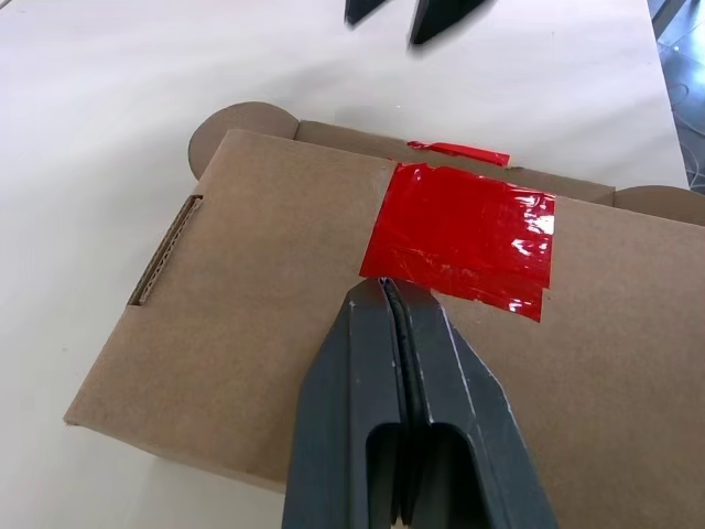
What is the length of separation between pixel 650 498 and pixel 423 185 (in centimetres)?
8.3

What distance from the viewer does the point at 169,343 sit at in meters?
0.095

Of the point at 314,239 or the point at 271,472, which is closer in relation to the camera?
the point at 271,472

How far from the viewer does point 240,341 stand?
0.096 metres

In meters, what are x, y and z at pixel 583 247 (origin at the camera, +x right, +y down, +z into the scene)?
(0.058, -0.005, 0.109)

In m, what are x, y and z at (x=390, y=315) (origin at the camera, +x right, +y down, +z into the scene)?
(0.006, 0.008, 0.071)

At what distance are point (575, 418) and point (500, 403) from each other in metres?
0.039

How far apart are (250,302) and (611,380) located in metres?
0.081

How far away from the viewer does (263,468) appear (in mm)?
78

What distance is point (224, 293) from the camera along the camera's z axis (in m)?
0.102

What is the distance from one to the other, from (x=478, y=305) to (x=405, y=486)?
1.97 inches

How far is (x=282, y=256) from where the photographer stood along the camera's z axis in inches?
4.22

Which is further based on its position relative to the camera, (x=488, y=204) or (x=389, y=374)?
(x=488, y=204)

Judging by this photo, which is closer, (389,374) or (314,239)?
(389,374)

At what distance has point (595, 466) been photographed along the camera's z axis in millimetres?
84

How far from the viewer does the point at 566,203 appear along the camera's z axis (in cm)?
11.6

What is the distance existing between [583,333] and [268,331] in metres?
0.071

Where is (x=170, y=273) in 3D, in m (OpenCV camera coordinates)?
(-0.044, 0.002, 0.104)

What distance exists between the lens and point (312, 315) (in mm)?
96

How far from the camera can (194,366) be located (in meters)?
0.092

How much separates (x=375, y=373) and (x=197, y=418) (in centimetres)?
4.5
